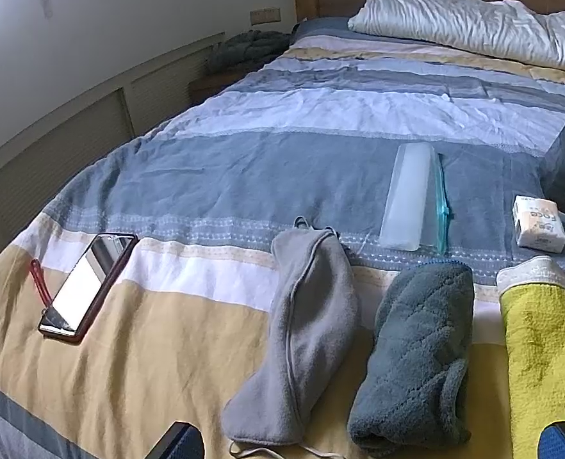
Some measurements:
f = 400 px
How far away from the viewer does point [393, 98] sit?
85.6 cm
Camera-to-striped bed near [173, 367] range?
32.4 cm
Would you say point [414, 181] or point [167, 107] is farther from the camera?
Point [167, 107]
How much larger is the depth of point [200, 5] than that of point [316, 339]?
148.6 cm
Work out how far the striped bed near [173, 367] is from point [316, 339].
13.2 cm
Could you estimate how far point [253, 204] is from the camera?
50.8 cm
Would point [457, 193] be more than 28 cm from the camera in this shot?
Yes
